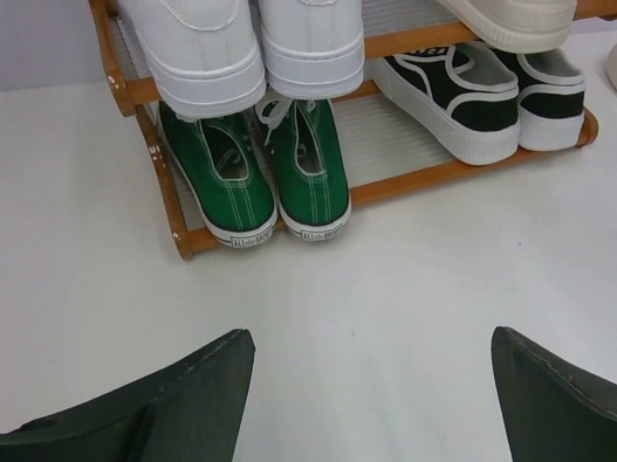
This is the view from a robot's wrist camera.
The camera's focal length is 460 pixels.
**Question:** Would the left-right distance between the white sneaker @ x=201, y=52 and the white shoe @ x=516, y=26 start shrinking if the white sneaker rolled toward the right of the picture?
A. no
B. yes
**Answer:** B. yes

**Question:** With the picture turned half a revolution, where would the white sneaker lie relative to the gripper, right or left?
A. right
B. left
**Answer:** A. right

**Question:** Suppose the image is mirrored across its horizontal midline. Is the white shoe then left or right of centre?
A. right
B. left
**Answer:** A. right

